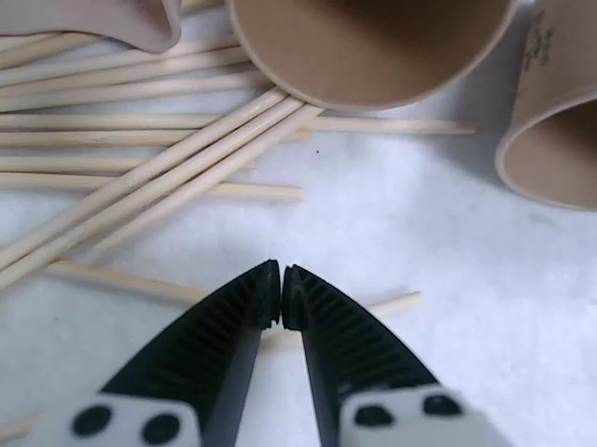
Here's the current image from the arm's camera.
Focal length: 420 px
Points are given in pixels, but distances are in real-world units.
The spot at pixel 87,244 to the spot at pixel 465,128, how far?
about 0.14 meters

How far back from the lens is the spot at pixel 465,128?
about 0.16 meters

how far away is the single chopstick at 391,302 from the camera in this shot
about 0.14 meters

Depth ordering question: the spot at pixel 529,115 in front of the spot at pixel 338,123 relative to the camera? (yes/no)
yes

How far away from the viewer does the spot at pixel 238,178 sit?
about 0.15 meters

